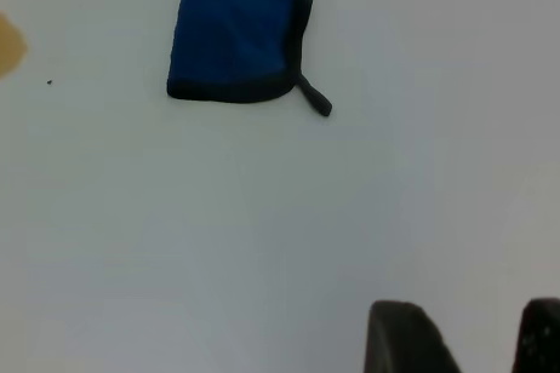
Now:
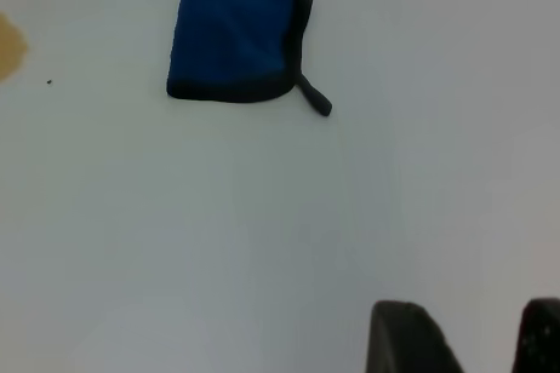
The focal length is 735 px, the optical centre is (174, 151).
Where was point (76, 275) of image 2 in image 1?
[76, 275]
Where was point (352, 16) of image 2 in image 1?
[352, 16]
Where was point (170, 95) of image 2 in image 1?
[169, 95]
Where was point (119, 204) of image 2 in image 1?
[119, 203]
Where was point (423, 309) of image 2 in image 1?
[421, 309]
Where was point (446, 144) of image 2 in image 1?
[446, 145]
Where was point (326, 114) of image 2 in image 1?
[326, 114]
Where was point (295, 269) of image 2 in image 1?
[295, 269]
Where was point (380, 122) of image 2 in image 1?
[380, 123]
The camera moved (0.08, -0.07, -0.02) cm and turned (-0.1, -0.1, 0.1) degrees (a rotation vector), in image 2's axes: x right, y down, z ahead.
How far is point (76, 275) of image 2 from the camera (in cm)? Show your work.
Same point in image 1: (76, 275)
Lens distortion: small
Corrected for the turn = (76, 275) rotated by (0.1, 0.1, -0.1) degrees = (78, 274)
Parallax in x = 78 - 76 = 2 px, too small to triangulate
Depth ~ 50.4 cm
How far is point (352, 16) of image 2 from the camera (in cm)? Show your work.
Same point in image 1: (352, 16)
Lens distortion: small
Corrected for the turn = (352, 16) rotated by (0.1, 0.1, -0.1) degrees = (353, 14)
Parallax in y = 14 - 16 = -2 px, too small to triangulate
Depth ~ 62.0 cm
